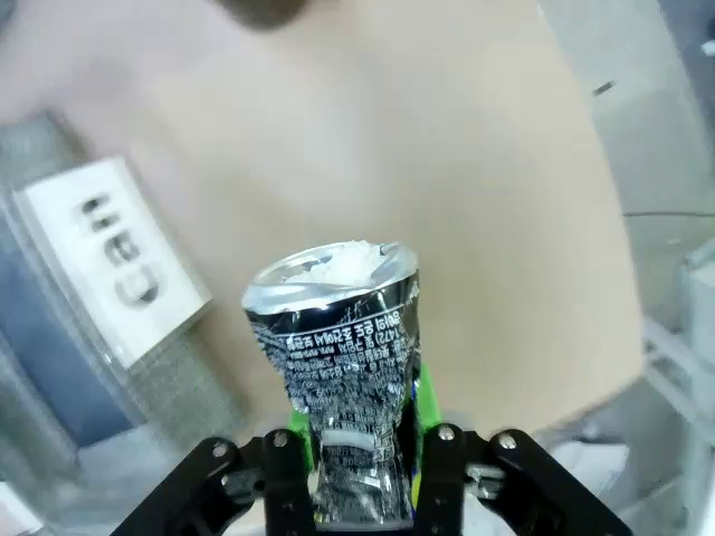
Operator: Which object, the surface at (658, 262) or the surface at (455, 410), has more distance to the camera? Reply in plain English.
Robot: Checking the surface at (658, 262) against the surface at (455, 410), the farther from the camera turns out to be the surface at (658, 262).
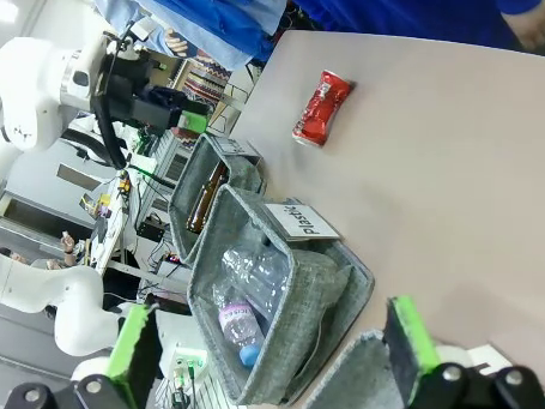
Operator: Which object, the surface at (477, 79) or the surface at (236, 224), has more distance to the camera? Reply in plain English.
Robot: Checking the surface at (477, 79) against the surface at (236, 224), the farther from the camera turns out to be the surface at (236, 224).
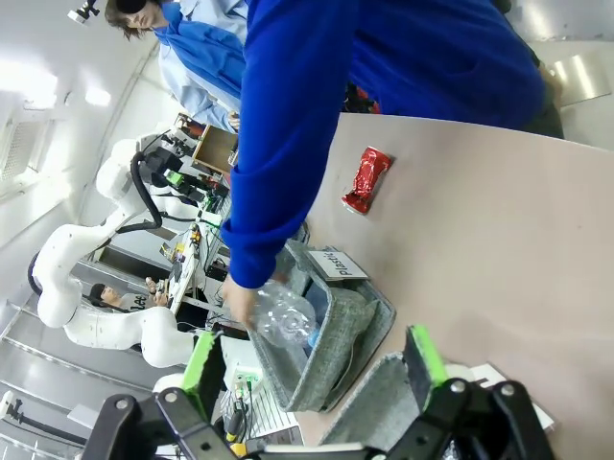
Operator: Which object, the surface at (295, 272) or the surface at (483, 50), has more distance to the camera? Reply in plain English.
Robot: Checking the surface at (295, 272) against the surface at (483, 50), the farther from the camera turns out to be the surface at (295, 272).
